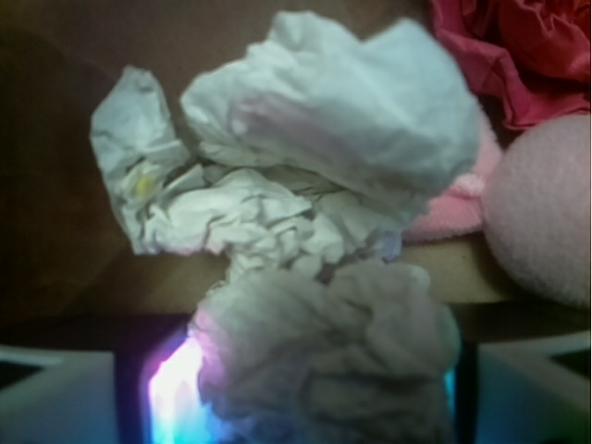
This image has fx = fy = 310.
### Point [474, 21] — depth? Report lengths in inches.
The camera is 2.2 inches from point [474, 21].

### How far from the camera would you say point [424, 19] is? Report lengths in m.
The depth is 0.064 meters.

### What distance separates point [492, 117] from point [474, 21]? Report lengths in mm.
Approximately 20 millimeters.

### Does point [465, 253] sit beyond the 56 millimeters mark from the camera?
yep

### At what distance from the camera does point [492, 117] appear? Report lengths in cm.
I'd estimate 6.4 centimeters.

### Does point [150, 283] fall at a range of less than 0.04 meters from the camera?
nope

